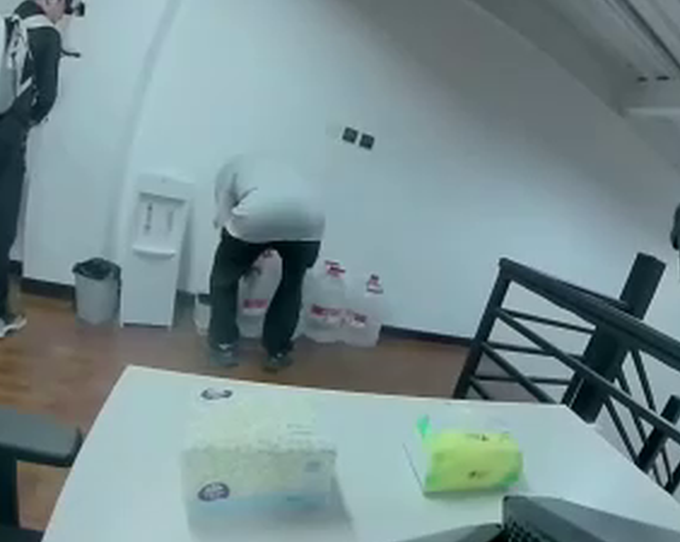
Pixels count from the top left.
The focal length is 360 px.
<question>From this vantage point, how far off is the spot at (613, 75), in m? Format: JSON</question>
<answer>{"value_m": 2.33}</answer>
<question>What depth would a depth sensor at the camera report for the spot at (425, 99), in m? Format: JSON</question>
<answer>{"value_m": 2.24}</answer>
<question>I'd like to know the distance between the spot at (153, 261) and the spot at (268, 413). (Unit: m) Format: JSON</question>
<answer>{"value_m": 1.84}</answer>
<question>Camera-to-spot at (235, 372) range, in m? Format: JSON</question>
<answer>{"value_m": 1.78}</answer>
